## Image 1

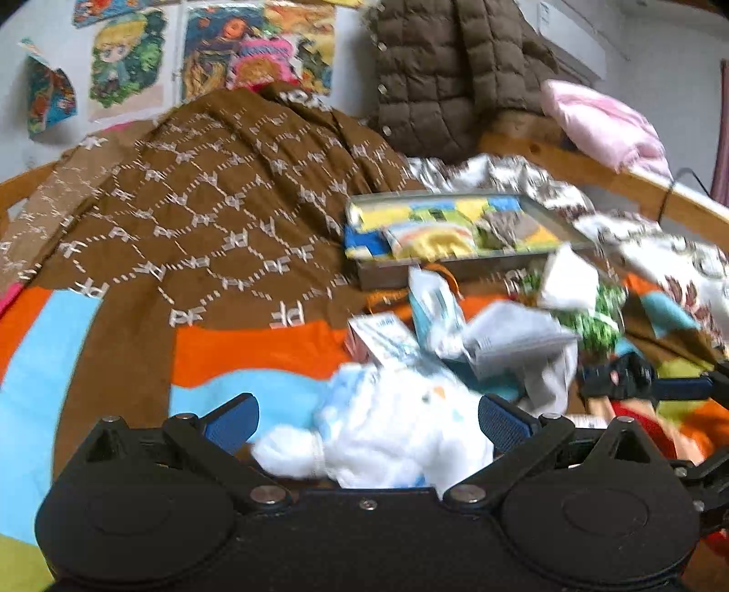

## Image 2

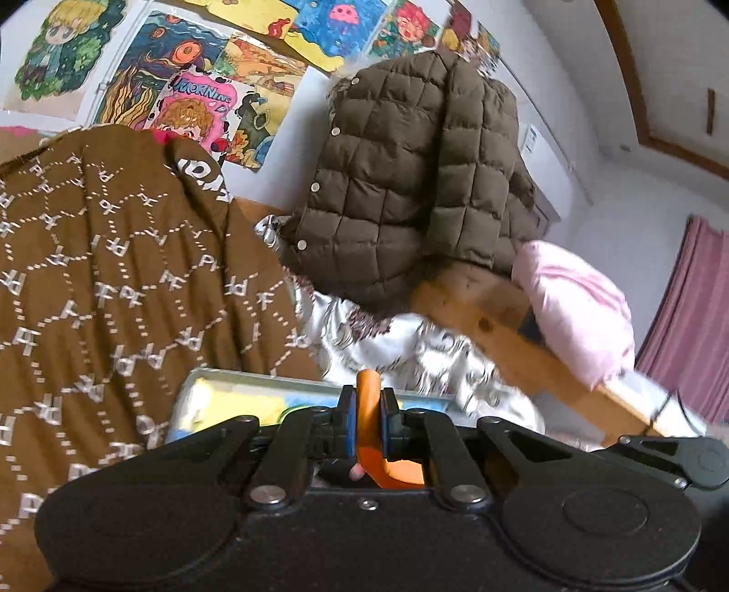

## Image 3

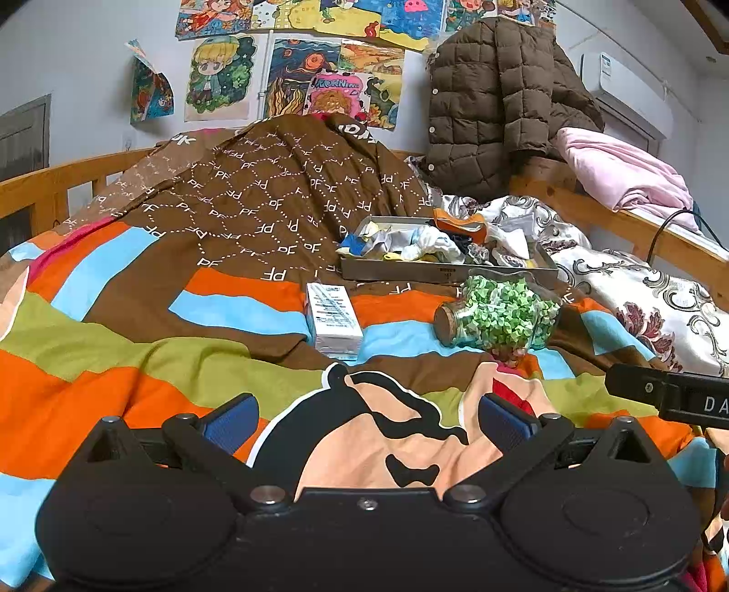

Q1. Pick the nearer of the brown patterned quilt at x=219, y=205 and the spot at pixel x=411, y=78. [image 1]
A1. That would be the brown patterned quilt at x=219, y=205.

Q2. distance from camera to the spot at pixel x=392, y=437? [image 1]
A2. The camera is 17.5 cm from the spot at pixel x=392, y=437.

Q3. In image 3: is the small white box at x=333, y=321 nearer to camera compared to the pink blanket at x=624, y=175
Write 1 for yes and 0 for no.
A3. 1

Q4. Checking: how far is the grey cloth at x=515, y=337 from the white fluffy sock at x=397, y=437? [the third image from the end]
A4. It comes to 14.0 cm.

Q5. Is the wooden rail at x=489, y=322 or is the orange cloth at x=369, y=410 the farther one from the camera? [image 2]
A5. The wooden rail is more distant.

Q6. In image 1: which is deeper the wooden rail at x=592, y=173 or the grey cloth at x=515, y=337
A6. The wooden rail sits farther back.

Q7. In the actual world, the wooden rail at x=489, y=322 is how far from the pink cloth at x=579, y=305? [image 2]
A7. 17.3 cm

